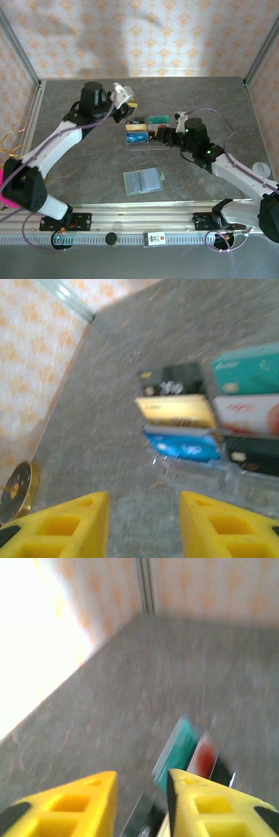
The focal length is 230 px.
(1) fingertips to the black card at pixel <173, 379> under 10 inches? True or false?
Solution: true
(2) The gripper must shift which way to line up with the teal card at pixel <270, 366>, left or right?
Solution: right
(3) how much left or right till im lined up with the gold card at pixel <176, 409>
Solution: right 1.3 inches
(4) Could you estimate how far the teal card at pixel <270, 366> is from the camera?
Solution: about 6.5 inches
